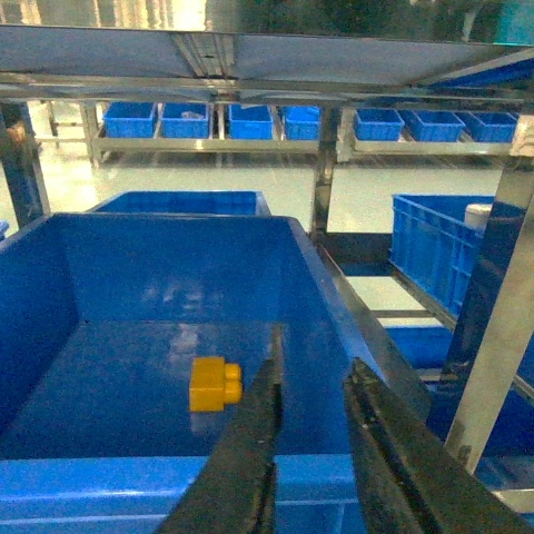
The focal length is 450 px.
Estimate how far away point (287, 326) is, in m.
0.589
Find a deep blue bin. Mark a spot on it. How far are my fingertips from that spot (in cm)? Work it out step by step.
Where the fingertips would meet: pixel (310, 378), depth ~ 10.0 cm
Deep blue bin: pixel (208, 203), depth ~ 106.0 cm
Ahead = object depth - fingertip depth = 106.0 - 10.0 = 96.0 cm
Right of the fingertips ~ -15.6 cm
Down from the fingertips ~ -19.7 cm
Distance = sqrt(ahead**2 + right**2 + down**2) = sqrt(96.0**2 + (-15.6)**2 + (-19.7)**2) = 99.2 cm
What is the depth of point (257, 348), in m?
0.625
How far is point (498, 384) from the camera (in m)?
0.340
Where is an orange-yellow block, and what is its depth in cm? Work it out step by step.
Position in the image: (215, 381)
Edge pixels: (215, 356), (215, 411)
Apparent span = 411 - 356 = 55 px
Actual span ~ 6.3 cm
Distance = focal length * actual span / apparent span = 450 * 6.3 / 55 = 51.5 cm
